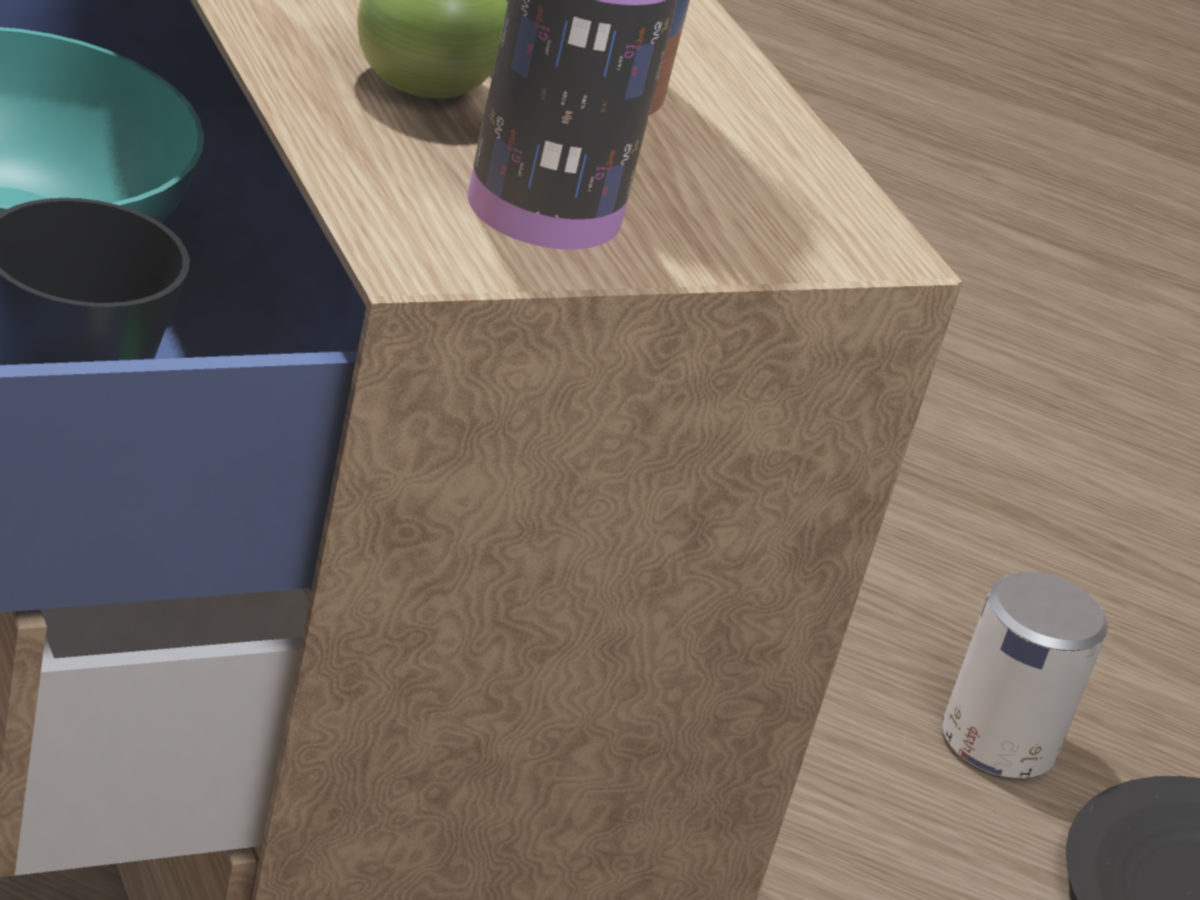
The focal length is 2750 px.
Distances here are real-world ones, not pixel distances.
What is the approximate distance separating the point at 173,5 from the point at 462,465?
1.407 feet

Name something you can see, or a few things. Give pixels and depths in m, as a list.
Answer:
- cup (85, 270): 1.272 m

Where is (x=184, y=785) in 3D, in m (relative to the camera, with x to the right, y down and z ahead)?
(-0.185, 0.150, 1.229)

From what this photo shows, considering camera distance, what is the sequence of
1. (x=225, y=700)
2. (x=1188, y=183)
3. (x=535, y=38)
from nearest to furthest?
(x=535, y=38), (x=225, y=700), (x=1188, y=183)

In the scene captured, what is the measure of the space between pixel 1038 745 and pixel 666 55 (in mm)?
586

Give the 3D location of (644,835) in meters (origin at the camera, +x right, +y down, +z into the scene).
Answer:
(0.022, 0.190, 1.355)

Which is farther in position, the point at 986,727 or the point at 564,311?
the point at 986,727

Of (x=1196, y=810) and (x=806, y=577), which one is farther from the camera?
(x=1196, y=810)

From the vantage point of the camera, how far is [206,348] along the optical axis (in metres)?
1.318

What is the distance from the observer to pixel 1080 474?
6.551 feet

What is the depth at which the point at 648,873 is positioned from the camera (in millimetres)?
1374

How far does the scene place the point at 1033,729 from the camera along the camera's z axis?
5.442 ft

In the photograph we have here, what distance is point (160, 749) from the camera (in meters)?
1.210

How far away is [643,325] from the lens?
45.59 inches

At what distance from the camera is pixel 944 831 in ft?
5.352

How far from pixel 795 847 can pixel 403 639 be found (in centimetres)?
45.2

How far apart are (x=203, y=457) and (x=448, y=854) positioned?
28.0 centimetres

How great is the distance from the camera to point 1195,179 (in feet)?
8.042
